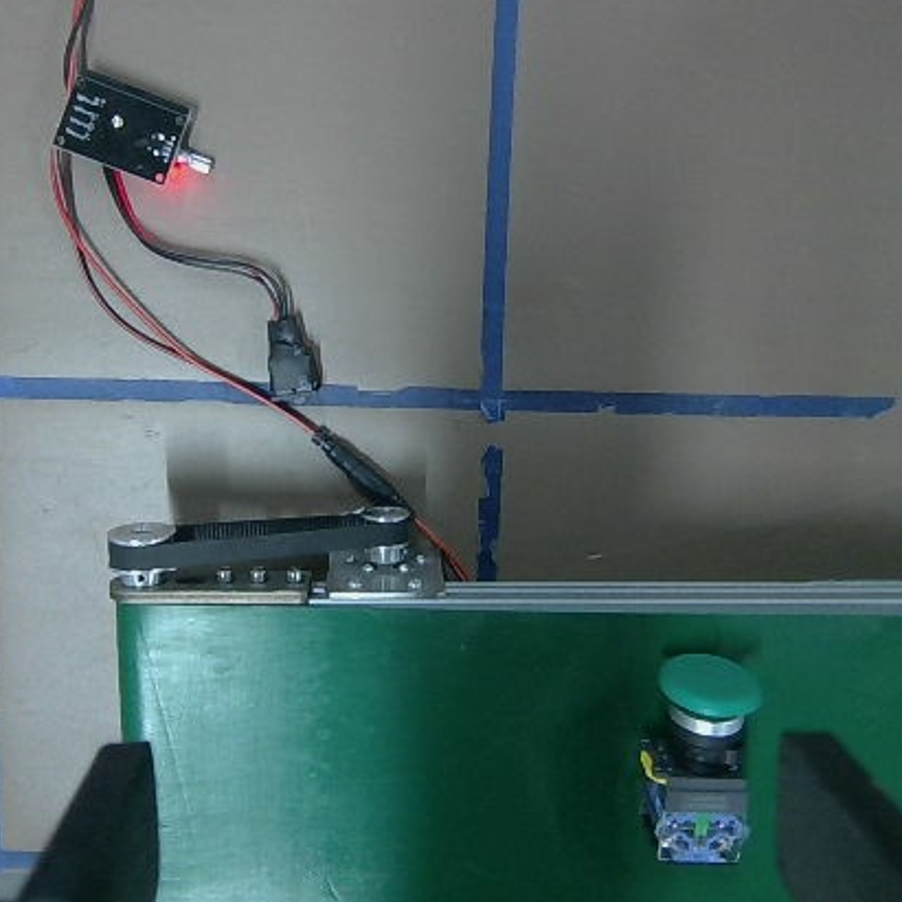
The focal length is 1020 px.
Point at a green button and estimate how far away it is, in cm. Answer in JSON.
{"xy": [707, 685], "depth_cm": 40.9}
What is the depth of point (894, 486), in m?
0.479
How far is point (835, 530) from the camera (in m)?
0.483
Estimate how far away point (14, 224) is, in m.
0.463
